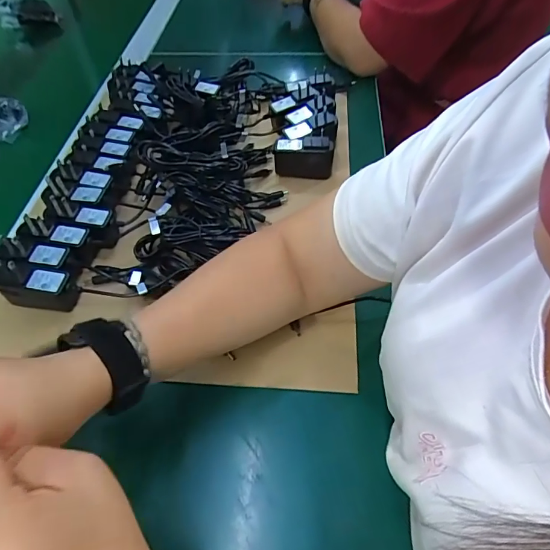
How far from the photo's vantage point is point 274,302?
35.2 centimetres

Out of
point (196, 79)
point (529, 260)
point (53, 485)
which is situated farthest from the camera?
point (196, 79)

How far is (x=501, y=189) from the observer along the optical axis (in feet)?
0.67

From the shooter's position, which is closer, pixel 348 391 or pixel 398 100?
pixel 348 391

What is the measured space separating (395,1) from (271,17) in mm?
565

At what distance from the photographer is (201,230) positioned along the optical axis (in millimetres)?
439

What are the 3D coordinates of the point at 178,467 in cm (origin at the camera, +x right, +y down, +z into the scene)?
(-8.1, 16.3, 35.9)

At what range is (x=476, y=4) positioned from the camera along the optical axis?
2.031 ft

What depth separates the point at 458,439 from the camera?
9.32 inches

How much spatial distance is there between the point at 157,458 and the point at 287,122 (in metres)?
0.44

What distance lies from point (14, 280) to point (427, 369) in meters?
0.37

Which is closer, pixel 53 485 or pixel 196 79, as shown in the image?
pixel 53 485

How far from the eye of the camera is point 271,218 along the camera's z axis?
50.9 cm

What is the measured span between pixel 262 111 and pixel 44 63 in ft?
2.26

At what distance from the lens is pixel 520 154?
0.661 feet

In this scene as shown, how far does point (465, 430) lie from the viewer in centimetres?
23.3

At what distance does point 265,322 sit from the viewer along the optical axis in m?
0.35

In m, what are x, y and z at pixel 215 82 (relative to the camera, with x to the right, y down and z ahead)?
(-0.088, -0.286, 0.629)

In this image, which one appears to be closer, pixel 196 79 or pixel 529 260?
pixel 529 260

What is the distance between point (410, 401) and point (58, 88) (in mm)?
1204

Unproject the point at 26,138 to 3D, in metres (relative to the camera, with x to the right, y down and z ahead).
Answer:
(-0.399, -0.220, 0.681)

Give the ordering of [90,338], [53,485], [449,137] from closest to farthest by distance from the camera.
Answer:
[53,485], [449,137], [90,338]

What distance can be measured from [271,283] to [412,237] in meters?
0.13
